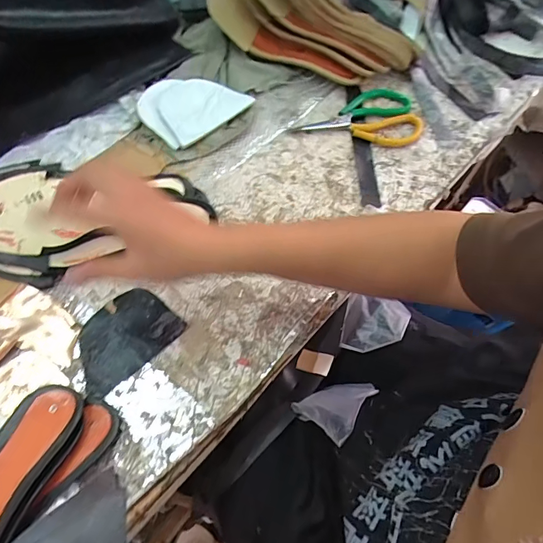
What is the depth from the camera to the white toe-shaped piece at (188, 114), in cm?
56.7
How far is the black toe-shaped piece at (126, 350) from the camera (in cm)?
42.2
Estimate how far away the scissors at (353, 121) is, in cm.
57.5
